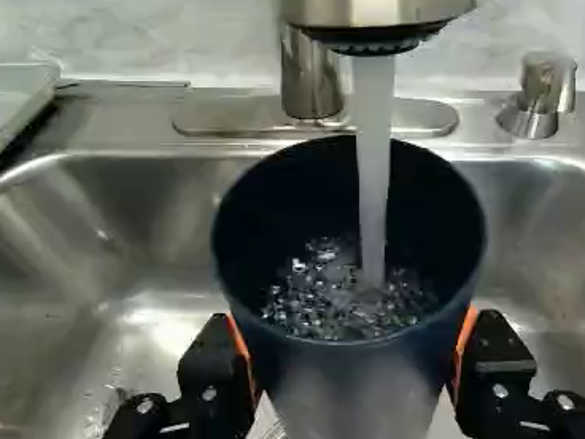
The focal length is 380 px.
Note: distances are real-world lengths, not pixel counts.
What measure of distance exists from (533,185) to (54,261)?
0.406m

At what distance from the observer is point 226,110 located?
0.356m

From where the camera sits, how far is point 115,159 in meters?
0.345

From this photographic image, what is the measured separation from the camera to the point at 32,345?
1.120ft

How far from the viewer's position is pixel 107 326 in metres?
0.432

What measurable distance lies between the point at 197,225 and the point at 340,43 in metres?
0.302

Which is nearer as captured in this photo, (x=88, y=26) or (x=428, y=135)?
(x=428, y=135)

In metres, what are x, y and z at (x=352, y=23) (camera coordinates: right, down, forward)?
(0.013, -0.043, 0.083)

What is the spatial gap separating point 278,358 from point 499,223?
285 mm

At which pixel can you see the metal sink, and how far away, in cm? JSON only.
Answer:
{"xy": [34, 341], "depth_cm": 34.2}

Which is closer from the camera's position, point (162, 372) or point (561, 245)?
point (561, 245)

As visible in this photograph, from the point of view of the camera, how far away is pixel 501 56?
0.343 metres

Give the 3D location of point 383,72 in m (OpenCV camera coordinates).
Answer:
(0.025, -0.039, 0.100)

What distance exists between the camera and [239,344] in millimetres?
137

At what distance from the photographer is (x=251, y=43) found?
391 mm

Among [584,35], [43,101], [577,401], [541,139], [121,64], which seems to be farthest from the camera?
[121,64]

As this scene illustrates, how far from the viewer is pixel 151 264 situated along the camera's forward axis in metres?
0.417

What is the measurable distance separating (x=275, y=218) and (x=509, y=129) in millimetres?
253
